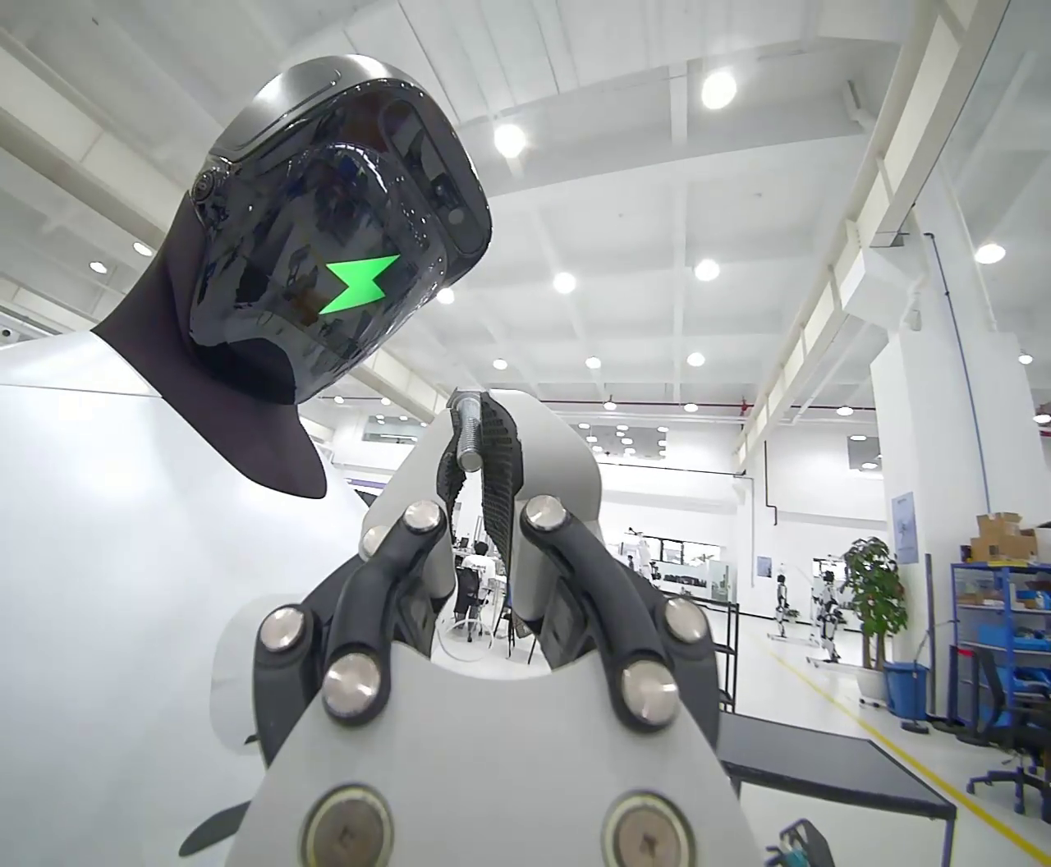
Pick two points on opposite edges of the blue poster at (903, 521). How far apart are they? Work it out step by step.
Real size ≈ 77.4 cm
Endpoints: (902, 495), (907, 564)
Size in pixels = √((907 − 902)² + (564 − 495)²) = 69 px
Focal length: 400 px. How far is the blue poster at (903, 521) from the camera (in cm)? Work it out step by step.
Depth = focal length × real size ÷ size in pixels = 400 × 77.4 ÷ 69 = 448.7 cm
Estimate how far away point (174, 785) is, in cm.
13.0
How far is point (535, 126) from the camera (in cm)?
429.8
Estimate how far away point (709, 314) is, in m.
6.23
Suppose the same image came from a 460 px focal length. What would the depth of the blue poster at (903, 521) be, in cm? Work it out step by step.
Depth = focal length × real size ÷ size in pixels = 460 × 77.4 ÷ 69 = 516.0 cm
